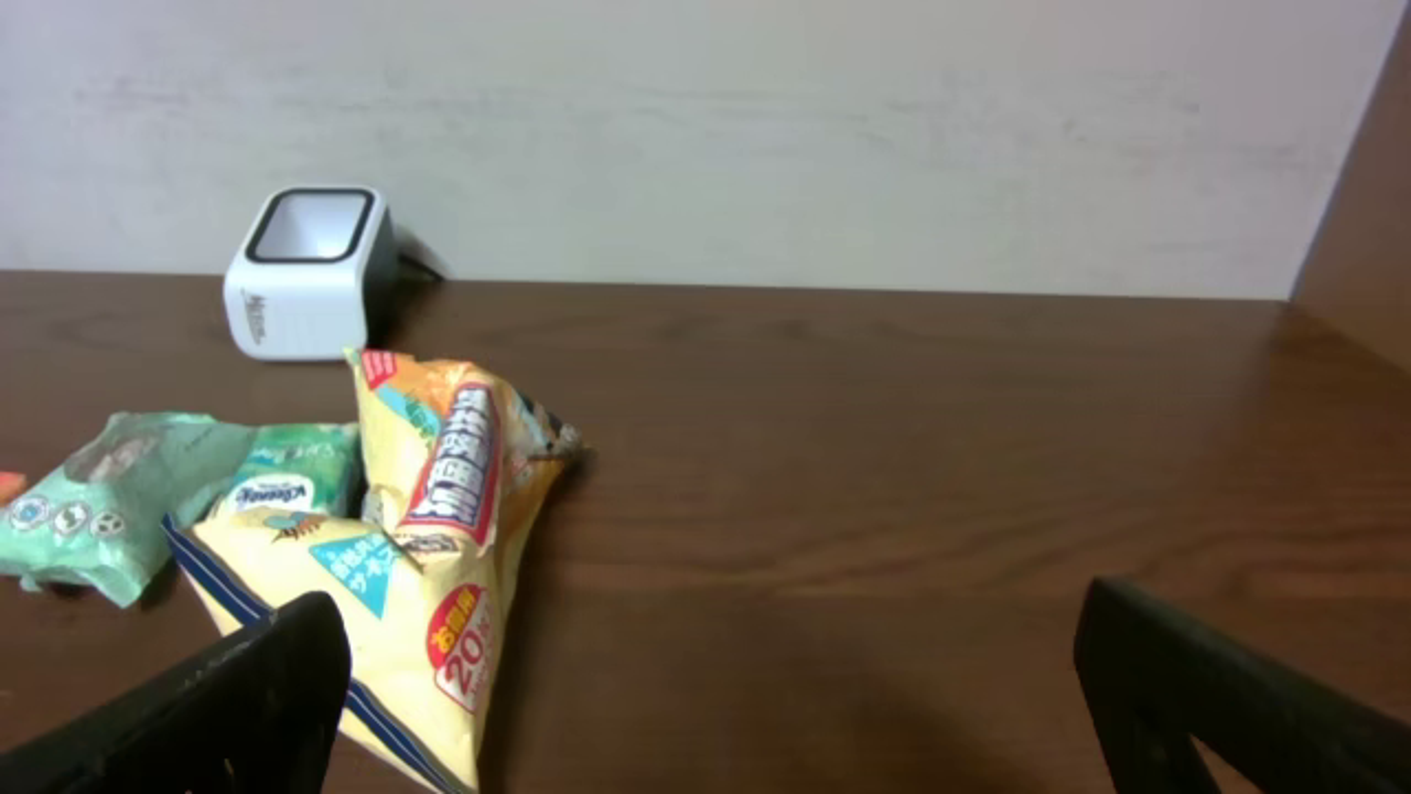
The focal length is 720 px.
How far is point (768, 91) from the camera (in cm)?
53.0
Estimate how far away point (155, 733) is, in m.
0.06
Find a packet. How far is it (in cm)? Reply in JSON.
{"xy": [80, 532], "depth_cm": 29.1}
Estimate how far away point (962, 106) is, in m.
0.54
